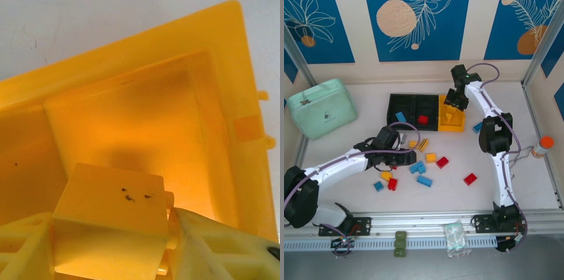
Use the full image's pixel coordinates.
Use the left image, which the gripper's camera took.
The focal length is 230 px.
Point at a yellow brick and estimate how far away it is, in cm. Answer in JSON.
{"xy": [109, 204], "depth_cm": 8.4}
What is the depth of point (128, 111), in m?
0.145
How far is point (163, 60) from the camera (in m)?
0.070
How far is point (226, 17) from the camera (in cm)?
6.2
